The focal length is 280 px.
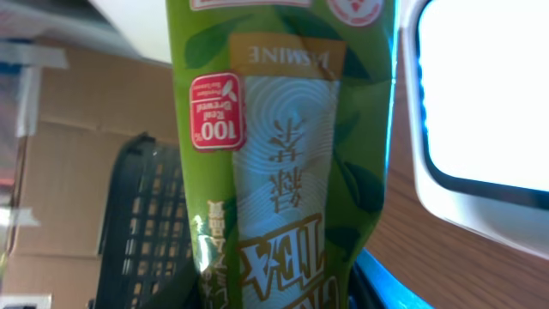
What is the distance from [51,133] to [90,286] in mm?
449

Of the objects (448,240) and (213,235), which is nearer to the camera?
(213,235)

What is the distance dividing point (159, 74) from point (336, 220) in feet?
2.818

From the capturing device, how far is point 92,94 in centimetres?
76.2

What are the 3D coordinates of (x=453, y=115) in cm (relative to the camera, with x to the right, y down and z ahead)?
(7.3, -1.5, 11.1)

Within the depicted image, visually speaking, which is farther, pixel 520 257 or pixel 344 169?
pixel 520 257

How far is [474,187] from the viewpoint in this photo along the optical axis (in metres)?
0.105

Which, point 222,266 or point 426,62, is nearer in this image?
point 222,266

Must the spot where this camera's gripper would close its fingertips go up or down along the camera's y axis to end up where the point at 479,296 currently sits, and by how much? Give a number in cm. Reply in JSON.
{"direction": "down", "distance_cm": 4.7}

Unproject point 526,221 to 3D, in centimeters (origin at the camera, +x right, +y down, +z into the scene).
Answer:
(8.3, 2.2, 9.0)

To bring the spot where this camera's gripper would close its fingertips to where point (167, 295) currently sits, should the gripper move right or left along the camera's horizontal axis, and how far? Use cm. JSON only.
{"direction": "left", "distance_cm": 2.2}

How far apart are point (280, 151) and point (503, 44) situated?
0.087 m

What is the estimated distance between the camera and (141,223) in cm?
44.9

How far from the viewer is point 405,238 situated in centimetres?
21.6

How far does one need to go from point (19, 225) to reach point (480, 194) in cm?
99.1

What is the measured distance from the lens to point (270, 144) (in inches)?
2.36

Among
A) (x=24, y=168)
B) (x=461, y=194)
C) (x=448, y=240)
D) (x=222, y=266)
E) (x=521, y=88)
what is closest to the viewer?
(x=222, y=266)

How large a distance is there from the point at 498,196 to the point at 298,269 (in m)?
0.082

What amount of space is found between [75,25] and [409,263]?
82.9cm

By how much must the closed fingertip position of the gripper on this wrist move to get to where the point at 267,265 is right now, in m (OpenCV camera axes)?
(-0.001, -0.010, -0.034)

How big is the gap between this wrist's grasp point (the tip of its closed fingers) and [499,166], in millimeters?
85

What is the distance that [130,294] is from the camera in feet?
1.526

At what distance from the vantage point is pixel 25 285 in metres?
0.749

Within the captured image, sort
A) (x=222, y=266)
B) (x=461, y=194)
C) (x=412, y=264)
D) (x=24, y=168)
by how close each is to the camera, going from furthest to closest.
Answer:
(x=24, y=168) → (x=412, y=264) → (x=461, y=194) → (x=222, y=266)

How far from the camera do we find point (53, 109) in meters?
0.732

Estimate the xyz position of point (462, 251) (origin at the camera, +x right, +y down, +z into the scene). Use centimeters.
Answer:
(11.9, 6.1, 17.1)

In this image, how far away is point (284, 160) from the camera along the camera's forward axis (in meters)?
0.061
